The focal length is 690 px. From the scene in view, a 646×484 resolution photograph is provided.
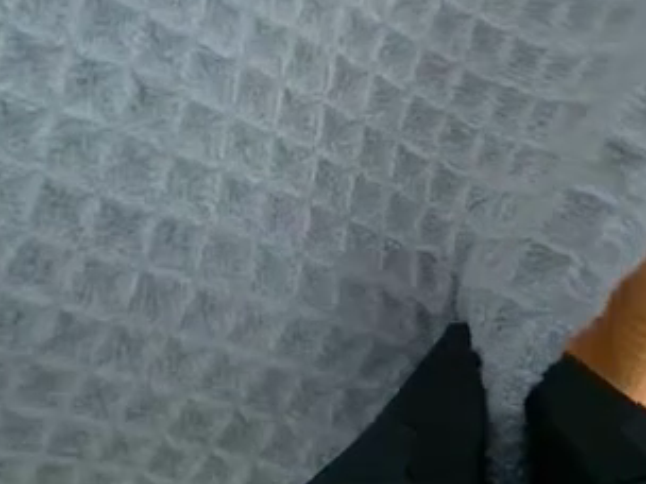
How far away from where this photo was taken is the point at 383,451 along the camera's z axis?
0.066 m

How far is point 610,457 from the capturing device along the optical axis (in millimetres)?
61

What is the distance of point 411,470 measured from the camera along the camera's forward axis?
0.061 metres

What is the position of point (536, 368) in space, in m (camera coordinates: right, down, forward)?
(0.026, 0.016, 0.082)

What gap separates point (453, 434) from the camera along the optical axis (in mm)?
68

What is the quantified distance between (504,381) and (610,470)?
0.027m

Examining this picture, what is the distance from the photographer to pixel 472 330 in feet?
0.299

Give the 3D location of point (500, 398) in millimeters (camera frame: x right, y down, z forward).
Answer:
(23, 20, 85)

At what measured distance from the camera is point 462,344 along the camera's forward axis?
95mm

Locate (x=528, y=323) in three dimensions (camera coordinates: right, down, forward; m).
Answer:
(0.027, 0.011, 0.086)

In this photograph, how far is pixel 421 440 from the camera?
0.219ft

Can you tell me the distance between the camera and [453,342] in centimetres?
9.6

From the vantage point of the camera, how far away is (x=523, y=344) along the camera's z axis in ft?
0.283
